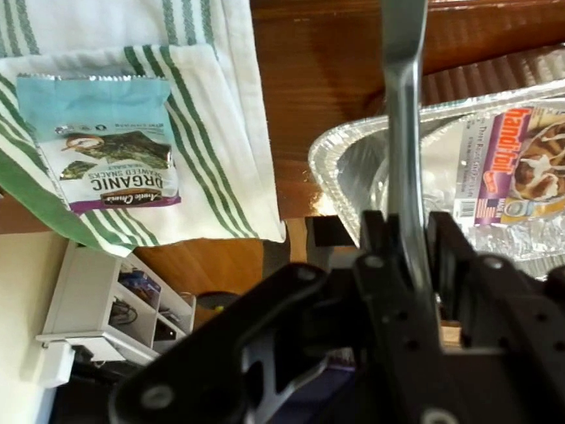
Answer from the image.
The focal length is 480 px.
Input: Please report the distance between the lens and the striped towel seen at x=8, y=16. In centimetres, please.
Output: 29.9
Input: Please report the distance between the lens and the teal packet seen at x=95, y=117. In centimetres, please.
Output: 29.7
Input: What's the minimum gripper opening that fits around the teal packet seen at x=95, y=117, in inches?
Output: 3.3
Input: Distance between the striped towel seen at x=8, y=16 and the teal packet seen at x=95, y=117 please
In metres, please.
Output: 0.084
